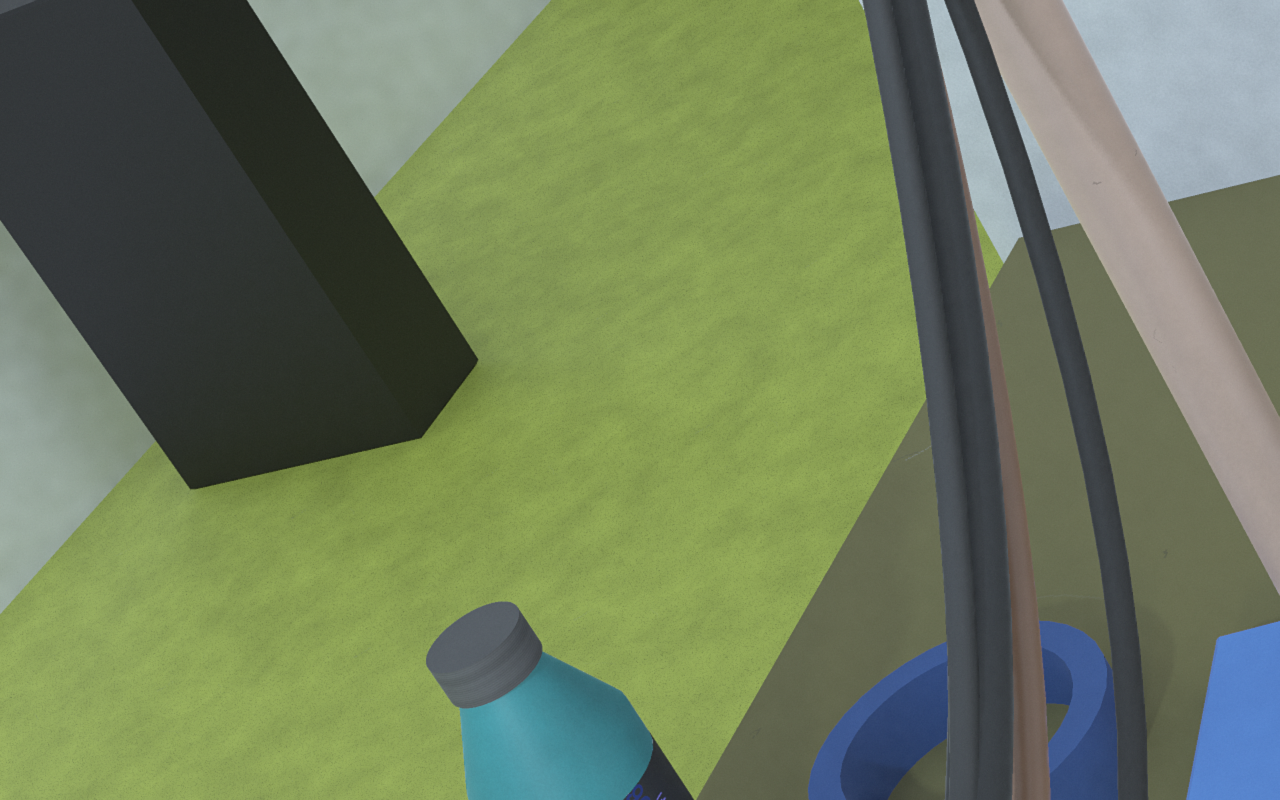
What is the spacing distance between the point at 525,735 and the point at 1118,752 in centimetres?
22.4

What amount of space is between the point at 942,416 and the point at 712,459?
90.19 inches

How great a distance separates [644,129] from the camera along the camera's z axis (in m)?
3.766

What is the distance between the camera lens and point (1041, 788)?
0.620 meters

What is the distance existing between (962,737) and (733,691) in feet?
6.425

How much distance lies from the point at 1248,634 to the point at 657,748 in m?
0.173

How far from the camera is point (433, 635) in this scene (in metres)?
2.922

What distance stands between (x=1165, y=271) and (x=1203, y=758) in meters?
0.160

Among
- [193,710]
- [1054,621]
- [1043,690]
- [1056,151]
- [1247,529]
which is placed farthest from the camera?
[193,710]

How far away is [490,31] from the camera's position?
4296 millimetres

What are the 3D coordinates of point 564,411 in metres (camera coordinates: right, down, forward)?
(-0.078, 0.012, 3.194)

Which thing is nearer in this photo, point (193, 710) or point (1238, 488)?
point (1238, 488)

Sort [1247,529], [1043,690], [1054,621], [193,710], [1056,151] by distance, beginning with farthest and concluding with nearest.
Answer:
1. [193,710]
2. [1054,621]
3. [1247,529]
4. [1056,151]
5. [1043,690]

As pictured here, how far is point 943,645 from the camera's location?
37.55 inches

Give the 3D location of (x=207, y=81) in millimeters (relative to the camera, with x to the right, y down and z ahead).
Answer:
(-441, -325, 3165)

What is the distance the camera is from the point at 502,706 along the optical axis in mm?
853

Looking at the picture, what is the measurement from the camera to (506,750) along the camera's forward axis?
2.800ft

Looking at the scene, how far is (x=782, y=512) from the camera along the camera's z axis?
9.077 ft

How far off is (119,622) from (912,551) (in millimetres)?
2376

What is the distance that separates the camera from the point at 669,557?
2807 millimetres

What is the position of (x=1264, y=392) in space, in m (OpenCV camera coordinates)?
(0.159, -0.002, 0.788)

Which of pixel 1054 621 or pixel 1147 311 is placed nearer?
pixel 1147 311
